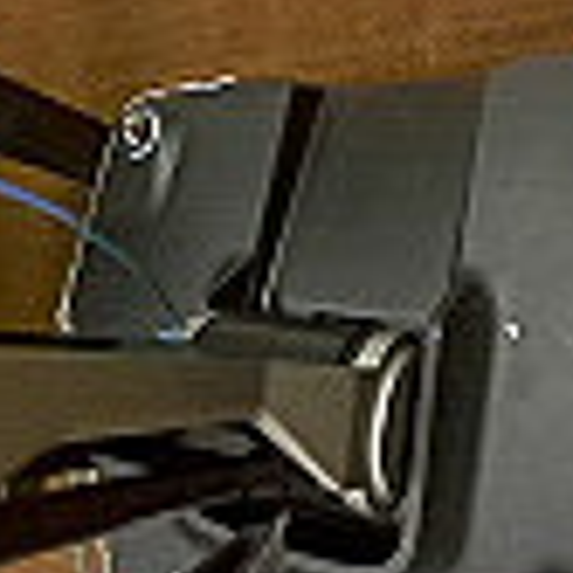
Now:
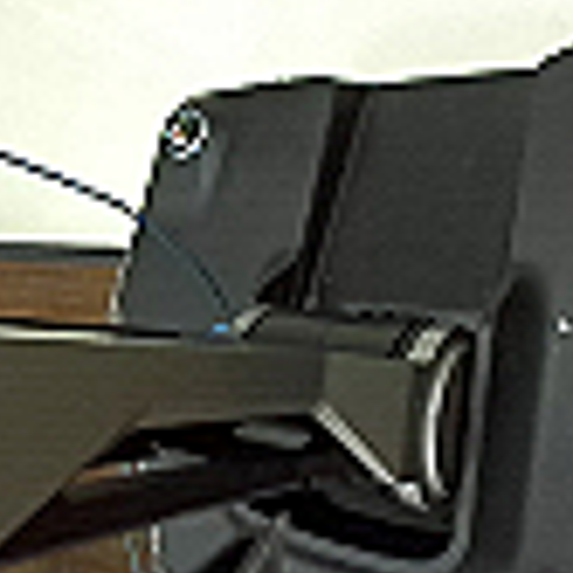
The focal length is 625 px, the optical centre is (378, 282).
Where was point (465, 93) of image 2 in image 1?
[421, 97]
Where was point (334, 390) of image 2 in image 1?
[276, 397]
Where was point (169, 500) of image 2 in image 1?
[105, 513]
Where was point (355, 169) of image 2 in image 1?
[310, 172]
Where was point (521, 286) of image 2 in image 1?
[470, 292]
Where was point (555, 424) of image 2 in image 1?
[501, 429]
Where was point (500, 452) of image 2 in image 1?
[447, 456]
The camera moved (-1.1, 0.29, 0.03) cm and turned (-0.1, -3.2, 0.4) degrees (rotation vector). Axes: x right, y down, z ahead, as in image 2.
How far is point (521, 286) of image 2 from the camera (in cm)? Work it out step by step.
Same point in image 1: (470, 292)
Lens distortion: small
Without the rotation = (470, 292) rotated by (0.1, 3.2, -0.4) degrees = (506, 290)
Shift in x = 506 - 521 = -15 px
Pixels from centre = 506 - 378 = 128 px
Depth = (focal length · move right - pixels from centre · move ahead) / shift = (625 · (-1.1) - 128 · 0.03) / (-15) = (-687.5 - 3.84) / (-15) = -691.34 / (-15) = 46.1 cm
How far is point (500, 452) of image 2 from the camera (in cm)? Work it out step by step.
Same point in image 1: (447, 456)
Lens distortion: small
Without the rotation = (447, 456) rotated by (0.1, 3.2, -0.4) degrees = (484, 456)
Shift in x = 484 - 500 = -16 px
Pixels from centre = 484 - 378 = 106 px
Depth = (focal length · move right - pixels from centre · move ahead) / shift = (625 · (-1.1) - 106 · 0.03) / (-16) = (-687.5 - 3.18) / (-16) = -690.68 / (-16) = 43.2 cm
